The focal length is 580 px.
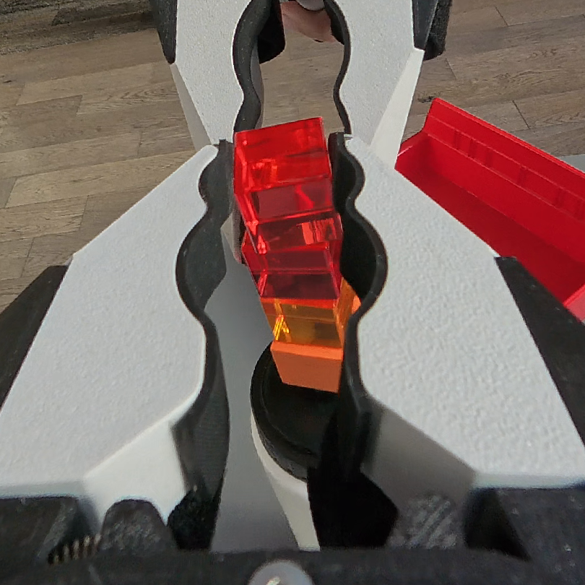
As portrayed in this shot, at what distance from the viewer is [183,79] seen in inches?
6.42

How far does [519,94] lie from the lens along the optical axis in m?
1.962

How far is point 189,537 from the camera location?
1.644 feet

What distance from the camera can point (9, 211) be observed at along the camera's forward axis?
196.9 cm

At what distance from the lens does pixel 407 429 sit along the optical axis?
0.072 m

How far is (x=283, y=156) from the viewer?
14.2 centimetres
